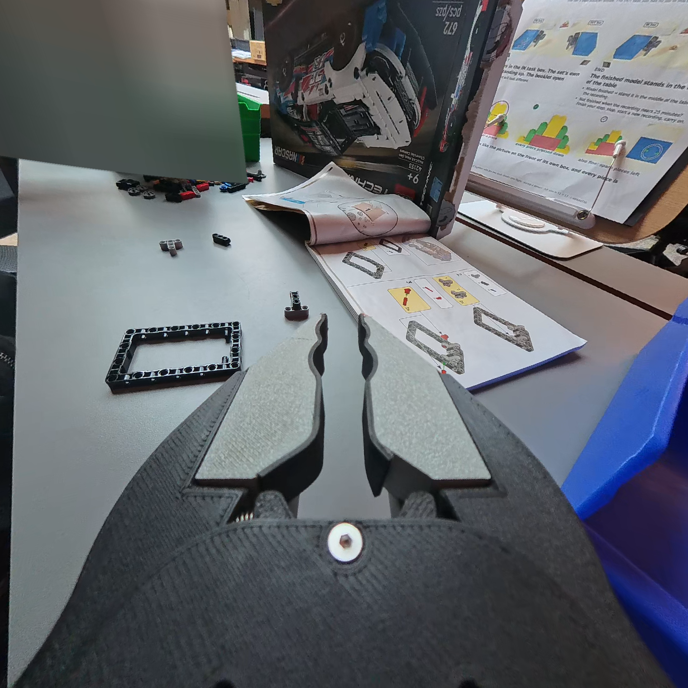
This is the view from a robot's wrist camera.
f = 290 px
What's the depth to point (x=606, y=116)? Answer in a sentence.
Its depth is about 35.8 centimeters.
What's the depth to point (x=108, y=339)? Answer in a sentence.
Its depth is about 23.3 centimeters.
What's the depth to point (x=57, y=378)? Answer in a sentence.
Its depth is about 20.3 centimeters.
